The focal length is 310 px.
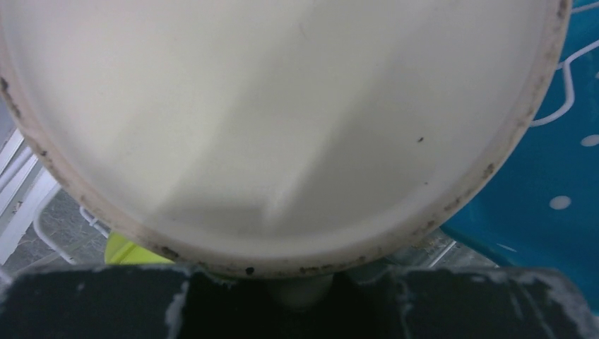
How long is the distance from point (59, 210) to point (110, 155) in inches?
8.27

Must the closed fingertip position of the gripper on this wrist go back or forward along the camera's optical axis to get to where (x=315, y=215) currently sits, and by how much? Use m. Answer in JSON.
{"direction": "back", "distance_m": 0.083}

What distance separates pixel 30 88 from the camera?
0.207 feet

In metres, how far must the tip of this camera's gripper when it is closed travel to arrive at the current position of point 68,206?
0.186

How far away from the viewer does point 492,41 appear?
66mm

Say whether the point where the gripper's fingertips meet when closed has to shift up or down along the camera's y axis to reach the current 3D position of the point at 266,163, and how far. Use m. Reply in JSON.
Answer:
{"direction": "up", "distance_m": 0.020}

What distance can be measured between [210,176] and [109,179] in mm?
22

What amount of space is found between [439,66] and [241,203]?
53mm

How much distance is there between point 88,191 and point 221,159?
0.029 m

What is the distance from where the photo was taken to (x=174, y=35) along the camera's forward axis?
6.5cm

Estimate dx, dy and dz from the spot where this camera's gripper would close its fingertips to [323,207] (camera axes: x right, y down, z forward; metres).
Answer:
(0.006, -0.011, -0.083)

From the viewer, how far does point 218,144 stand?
6.7 cm

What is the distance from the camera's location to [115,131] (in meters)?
0.067

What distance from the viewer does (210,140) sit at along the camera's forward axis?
67mm

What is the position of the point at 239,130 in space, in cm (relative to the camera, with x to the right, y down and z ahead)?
(-1.4, -0.9, 6.7)

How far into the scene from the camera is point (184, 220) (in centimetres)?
6.6

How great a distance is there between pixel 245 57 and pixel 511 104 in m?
0.059

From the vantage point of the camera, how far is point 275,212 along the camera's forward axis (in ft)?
0.218

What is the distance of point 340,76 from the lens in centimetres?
6.6

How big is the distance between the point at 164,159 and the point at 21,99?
0.100 feet

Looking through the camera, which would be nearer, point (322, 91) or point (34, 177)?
point (322, 91)

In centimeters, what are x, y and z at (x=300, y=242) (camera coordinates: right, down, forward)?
(-0.1, 1.5, 6.5)

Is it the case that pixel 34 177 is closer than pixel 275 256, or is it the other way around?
pixel 275 256

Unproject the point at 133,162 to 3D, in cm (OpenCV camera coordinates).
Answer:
(-3.8, -0.2, 6.7)
